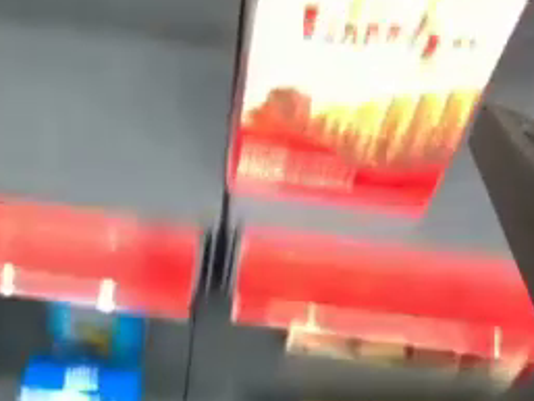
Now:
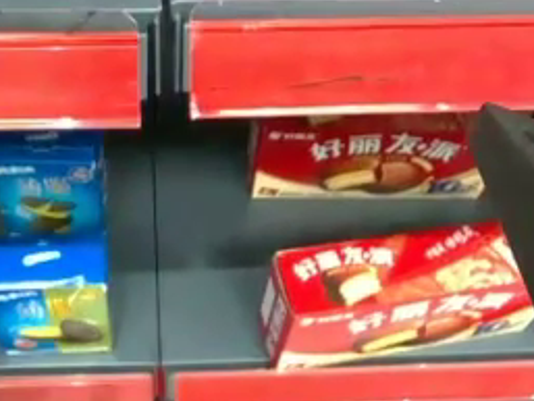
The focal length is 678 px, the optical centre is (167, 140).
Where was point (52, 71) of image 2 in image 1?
[122, 258]
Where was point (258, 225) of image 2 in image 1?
[287, 378]
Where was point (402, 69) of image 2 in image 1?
[419, 303]
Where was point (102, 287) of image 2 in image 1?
out of view
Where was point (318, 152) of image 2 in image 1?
hidden
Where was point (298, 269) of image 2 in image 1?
out of view
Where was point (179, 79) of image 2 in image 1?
[226, 281]
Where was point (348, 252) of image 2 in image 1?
out of view
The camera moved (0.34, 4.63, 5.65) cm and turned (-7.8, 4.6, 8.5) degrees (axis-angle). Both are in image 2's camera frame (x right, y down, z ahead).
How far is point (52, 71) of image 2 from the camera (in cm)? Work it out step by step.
Same point in image 1: (122, 258)
Lens distortion: small
With the camera's turn undone = (122, 258) rotated by (7.8, -4.6, -8.5) degrees = (79, 175)
Parallax in y = 175 - 71 = 104 px
Pixels from centre = 175 - 140 = 35 px
Depth = (focal length * move down - pixels from centre * move ahead) / parallax = (678 * 4.63 - 35 * 5.65) / 104 = (3139.14 - 197.75) / 104 = 2941.39 / 104 = 28.3 cm
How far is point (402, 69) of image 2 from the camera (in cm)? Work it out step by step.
Same point in image 1: (419, 303)
Lens distortion: small
With the camera's turn undone = (419, 303) rotated by (7.8, -4.6, -8.5) degrees = (368, 172)
Parallax in y = 172 - 69 = 103 px
Pixels from centre = 172 - 140 = 32 px
Depth = (focal length * move down - pixels from centre * move ahead) / parallax = (678 * 4.63 - 32 * 5.65) / 103 = (3139.14 - 180.8) / 103 = 2958.34 / 103 = 28.7 cm
